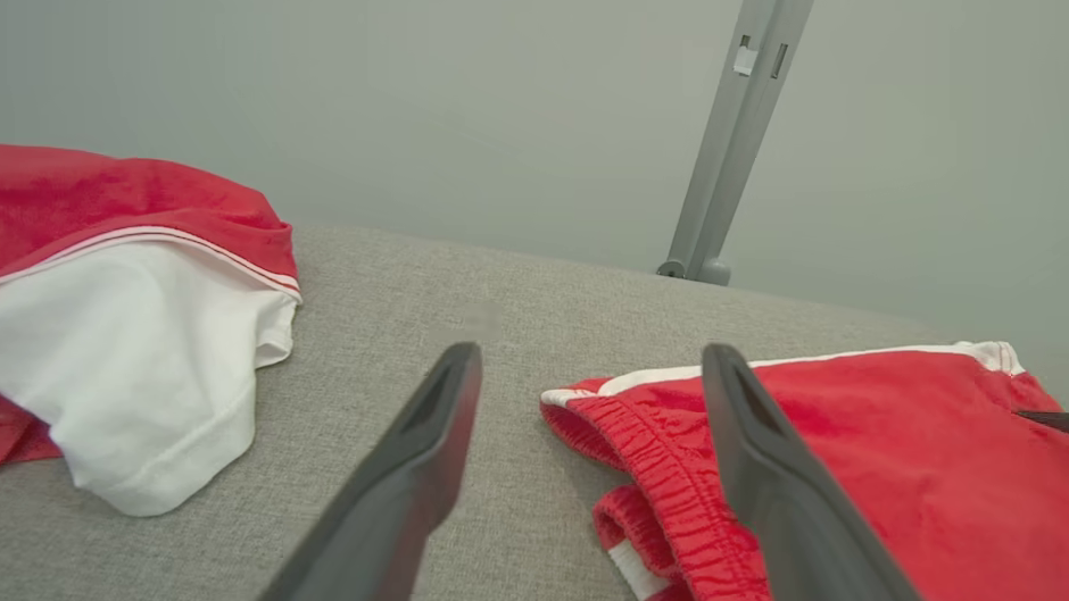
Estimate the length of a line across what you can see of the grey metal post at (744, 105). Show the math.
Real size: about 6.9 cm
Edge pixels: (714, 96), (771, 114)
Size in pixels = sqrt((771 - 714)^2 + (114 - 96)^2) = 60 px
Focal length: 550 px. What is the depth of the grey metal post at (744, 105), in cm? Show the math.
Distance = focal length * real size / size in pixels = 550 * 6.9 / 60 = 63.2 cm
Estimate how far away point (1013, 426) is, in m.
0.279
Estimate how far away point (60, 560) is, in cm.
16.4
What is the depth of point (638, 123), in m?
0.614
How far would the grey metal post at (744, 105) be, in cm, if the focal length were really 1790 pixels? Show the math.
Distance = focal length * real size / size in pixels = 1790 * 6.9 / 60 = 205.8 cm
